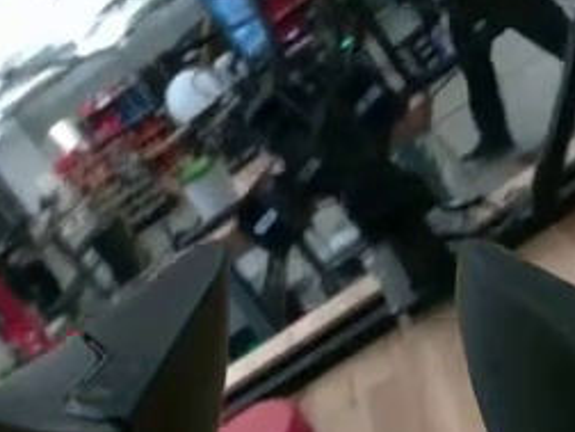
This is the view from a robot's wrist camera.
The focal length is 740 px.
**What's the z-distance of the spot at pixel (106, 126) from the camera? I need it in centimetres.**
473.1 cm.

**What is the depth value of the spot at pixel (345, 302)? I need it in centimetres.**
It's 93.9 cm away.

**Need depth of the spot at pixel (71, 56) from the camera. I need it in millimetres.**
4673 mm or so.

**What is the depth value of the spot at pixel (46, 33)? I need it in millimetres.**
I'd say 4647 mm.

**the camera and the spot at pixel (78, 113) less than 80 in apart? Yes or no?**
No

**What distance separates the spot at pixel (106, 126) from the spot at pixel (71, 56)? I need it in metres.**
I get 0.503 m.

